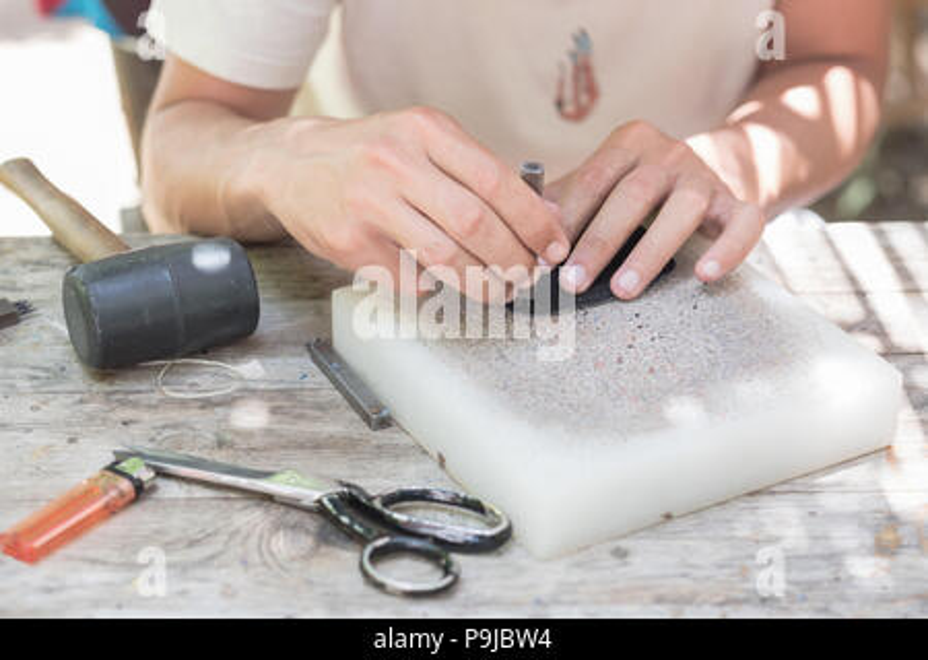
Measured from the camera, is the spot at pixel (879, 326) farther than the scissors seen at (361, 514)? Yes.
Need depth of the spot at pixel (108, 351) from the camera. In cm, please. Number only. 97.4
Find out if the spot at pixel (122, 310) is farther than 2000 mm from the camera No.
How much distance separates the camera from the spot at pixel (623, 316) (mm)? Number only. 968
